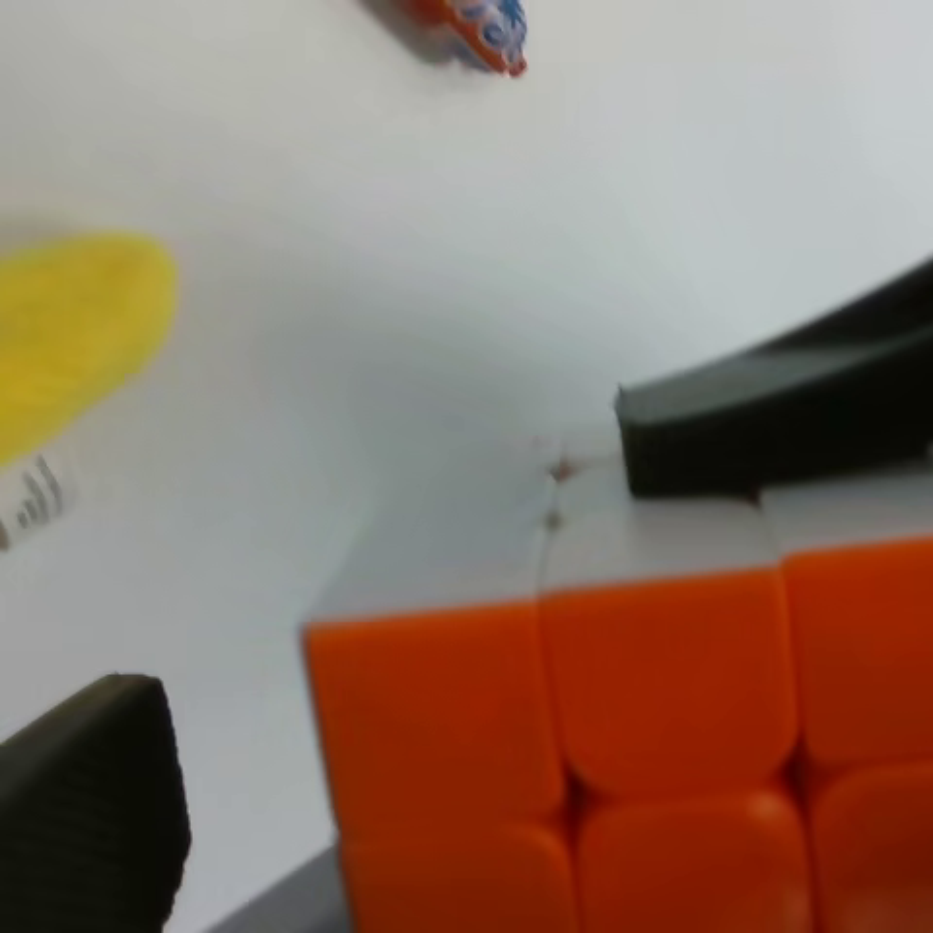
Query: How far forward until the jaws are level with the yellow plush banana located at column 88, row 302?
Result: approx. 6.5 in
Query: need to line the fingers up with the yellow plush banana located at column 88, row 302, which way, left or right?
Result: left
